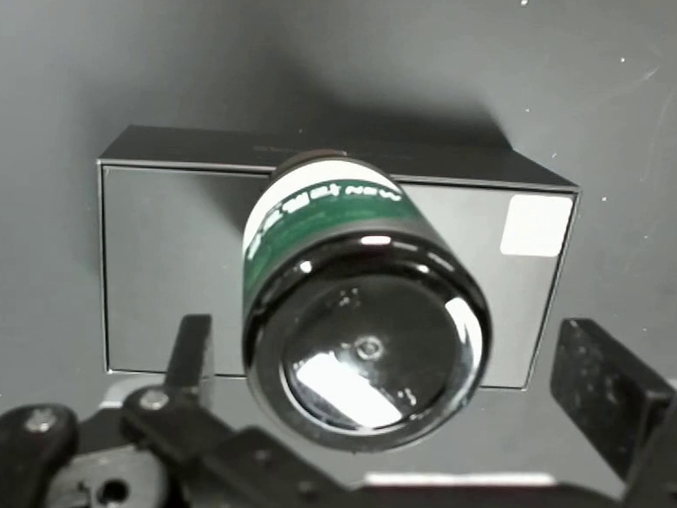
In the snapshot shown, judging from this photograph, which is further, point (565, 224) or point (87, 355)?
point (87, 355)

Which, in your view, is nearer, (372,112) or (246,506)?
(246,506)

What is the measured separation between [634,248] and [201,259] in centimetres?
24.9

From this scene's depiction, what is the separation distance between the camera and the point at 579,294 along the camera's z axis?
383mm

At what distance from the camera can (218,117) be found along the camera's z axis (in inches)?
12.57

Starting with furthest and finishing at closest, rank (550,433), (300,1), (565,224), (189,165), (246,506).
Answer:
(550,433)
(300,1)
(565,224)
(189,165)
(246,506)

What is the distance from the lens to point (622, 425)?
137 mm

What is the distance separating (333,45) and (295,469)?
0.261 m

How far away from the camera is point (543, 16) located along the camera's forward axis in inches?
12.72

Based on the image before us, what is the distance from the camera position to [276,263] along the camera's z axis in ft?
0.514

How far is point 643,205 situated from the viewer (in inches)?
14.48

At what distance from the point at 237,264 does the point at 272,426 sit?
0.163 meters

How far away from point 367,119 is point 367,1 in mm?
56

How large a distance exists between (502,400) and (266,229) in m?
0.275

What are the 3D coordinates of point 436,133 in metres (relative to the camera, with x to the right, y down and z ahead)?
(0.049, -0.062, 0.337)

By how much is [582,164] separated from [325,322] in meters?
0.251

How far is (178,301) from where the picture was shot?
269 mm

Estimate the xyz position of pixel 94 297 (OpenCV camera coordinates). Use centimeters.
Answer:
(-13.8, 2.5, 34.7)

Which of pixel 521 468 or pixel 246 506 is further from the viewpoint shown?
pixel 521 468

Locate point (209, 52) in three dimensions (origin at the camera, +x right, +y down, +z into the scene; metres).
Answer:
(-0.063, -0.098, 0.307)

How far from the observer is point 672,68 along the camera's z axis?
1.119 ft

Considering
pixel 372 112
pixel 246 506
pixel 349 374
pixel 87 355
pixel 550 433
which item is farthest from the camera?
pixel 550 433

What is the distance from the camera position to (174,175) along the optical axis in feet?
0.819
